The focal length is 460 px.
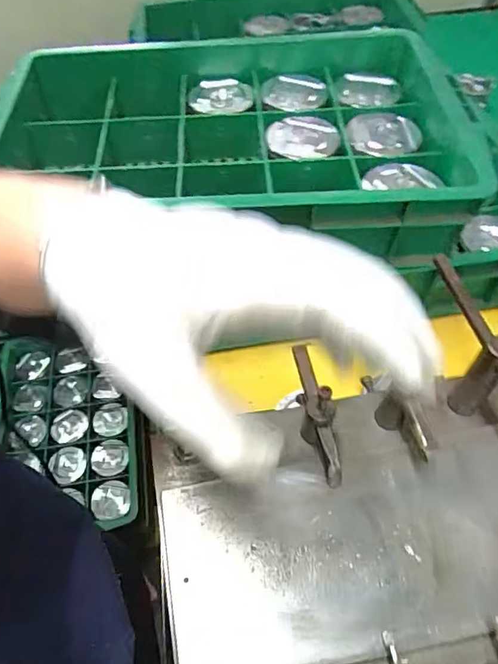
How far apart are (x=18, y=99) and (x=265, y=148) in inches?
14.77

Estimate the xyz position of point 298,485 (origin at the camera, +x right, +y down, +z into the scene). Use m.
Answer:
(0.034, 0.109, 0.328)

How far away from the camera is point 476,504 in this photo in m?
0.321

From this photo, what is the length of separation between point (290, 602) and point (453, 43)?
118.2 centimetres

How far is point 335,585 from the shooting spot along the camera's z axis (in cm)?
29.1

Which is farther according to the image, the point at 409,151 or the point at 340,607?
the point at 409,151

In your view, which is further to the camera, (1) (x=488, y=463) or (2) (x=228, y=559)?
(1) (x=488, y=463)

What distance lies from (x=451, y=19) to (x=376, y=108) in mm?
729

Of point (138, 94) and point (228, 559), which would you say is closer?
point (228, 559)

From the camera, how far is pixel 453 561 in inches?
11.78

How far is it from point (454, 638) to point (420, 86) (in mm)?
566

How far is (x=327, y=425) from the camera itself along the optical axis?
326 mm

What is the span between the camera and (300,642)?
0.892 ft

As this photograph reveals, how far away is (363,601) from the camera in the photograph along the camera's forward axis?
285 mm

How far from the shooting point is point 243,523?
1.025 feet

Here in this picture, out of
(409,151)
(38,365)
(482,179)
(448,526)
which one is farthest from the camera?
(38,365)

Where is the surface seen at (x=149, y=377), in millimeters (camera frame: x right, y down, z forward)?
(-39, 18, 180)

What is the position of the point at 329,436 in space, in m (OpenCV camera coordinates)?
(0.055, 0.073, 0.323)

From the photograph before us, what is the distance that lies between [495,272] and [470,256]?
50 millimetres

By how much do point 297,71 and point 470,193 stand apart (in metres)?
0.319

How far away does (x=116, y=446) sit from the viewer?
100.1 centimetres

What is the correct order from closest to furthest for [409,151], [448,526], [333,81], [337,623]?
[337,623]
[448,526]
[409,151]
[333,81]

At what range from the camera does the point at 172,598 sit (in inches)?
11.20
